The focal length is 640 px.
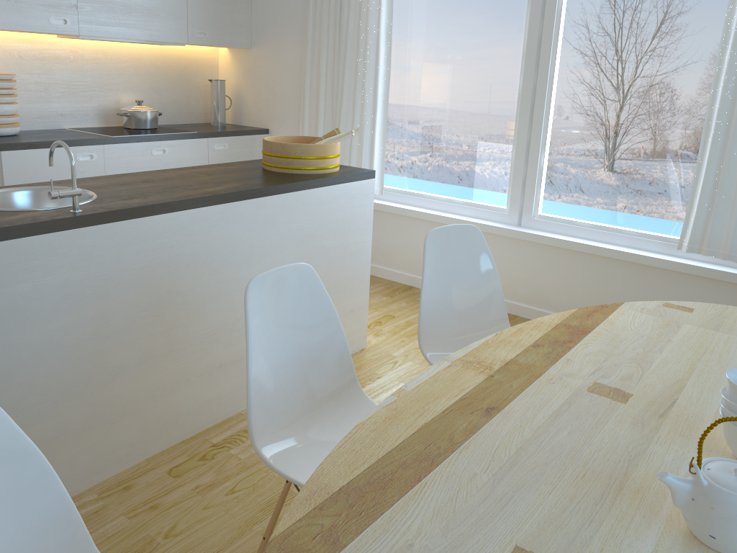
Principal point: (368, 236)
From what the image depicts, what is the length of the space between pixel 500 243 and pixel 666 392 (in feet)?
8.13

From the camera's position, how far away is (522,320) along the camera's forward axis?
3890mm

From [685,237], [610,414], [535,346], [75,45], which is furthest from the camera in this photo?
[75,45]

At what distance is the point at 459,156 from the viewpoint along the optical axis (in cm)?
413

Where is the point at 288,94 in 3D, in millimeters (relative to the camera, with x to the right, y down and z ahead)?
(-606, -1068, 4807)

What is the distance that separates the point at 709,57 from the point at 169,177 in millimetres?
2669

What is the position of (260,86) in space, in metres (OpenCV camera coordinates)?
(-0.84, -1.17, 4.97)

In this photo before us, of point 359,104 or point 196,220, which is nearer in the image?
point 196,220

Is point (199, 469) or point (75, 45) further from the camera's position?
point (75, 45)

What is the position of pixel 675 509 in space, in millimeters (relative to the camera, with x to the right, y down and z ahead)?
(522, 464, 1083)

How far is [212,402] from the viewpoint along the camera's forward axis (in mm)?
2566

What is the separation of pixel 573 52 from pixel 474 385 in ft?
8.74

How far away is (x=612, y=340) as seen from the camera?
178cm

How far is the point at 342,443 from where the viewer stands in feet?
4.03

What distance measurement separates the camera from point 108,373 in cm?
215

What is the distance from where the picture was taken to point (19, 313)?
6.13 ft

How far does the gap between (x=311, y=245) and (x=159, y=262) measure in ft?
2.62

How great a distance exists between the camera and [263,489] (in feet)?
7.26

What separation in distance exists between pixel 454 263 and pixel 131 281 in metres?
1.13

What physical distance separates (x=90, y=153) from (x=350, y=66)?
68.6 inches

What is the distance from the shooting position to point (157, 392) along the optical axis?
233cm

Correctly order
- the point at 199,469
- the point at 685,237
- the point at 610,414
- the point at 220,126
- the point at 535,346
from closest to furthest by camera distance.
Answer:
the point at 610,414 < the point at 535,346 < the point at 199,469 < the point at 685,237 < the point at 220,126
